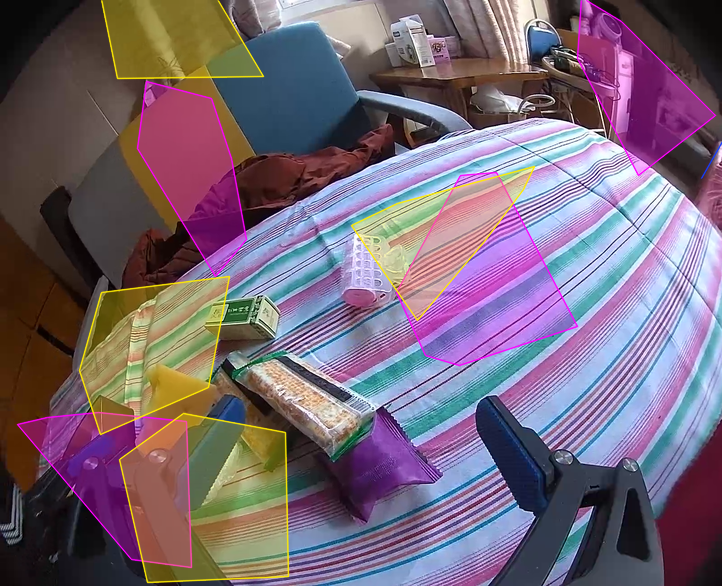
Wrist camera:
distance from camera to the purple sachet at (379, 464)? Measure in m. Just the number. 0.137
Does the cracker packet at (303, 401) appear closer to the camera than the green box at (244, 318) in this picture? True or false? true
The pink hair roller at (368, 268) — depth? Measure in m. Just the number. 0.226
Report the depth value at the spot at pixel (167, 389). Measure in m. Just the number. 0.165
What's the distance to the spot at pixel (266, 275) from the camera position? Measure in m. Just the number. 0.298
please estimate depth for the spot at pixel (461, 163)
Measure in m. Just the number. 0.312
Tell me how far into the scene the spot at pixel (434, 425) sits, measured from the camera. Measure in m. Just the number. 0.169
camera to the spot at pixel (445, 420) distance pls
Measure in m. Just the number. 0.168
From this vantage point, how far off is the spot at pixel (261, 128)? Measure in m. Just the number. 0.651
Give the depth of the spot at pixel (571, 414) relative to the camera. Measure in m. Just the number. 0.136
